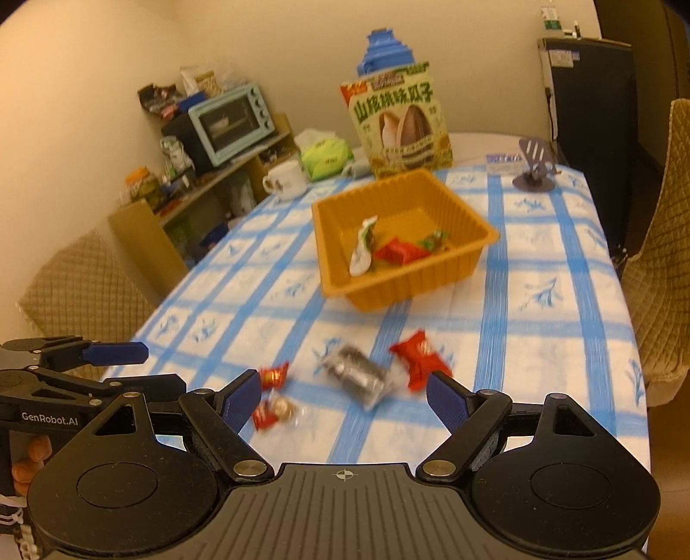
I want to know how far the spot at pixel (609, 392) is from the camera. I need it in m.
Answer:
Close to 0.219 m.
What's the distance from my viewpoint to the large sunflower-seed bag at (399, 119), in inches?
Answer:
Approximately 23.5 in.
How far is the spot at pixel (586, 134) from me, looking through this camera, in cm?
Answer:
It's 68.1 cm away.
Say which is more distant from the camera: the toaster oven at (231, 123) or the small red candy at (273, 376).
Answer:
The toaster oven sits farther back.
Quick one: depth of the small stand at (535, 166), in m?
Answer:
Its depth is about 0.472 m.
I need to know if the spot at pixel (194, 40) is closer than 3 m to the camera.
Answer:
Yep
